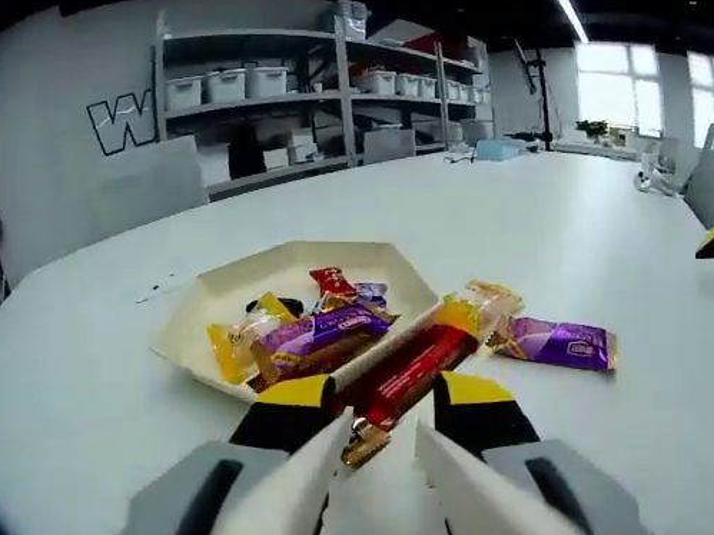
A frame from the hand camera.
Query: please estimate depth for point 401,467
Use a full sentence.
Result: The estimated depth of point 401,467 from the camera is 11.7 cm.
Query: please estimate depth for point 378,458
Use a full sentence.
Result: The estimated depth of point 378,458 from the camera is 12.4 cm.
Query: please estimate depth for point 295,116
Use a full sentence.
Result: The estimated depth of point 295,116 from the camera is 259.5 cm.
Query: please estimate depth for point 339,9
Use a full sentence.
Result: The estimated depth of point 339,9 from the camera is 186.5 cm.
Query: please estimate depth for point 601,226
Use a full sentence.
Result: The estimated depth of point 601,226 from the camera is 32.7 cm.
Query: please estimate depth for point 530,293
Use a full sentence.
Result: The estimated depth of point 530,293 from the camera is 22.6 cm.
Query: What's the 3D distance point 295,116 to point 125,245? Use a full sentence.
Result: Point 295,116 and point 125,245 are 246.6 cm apart.
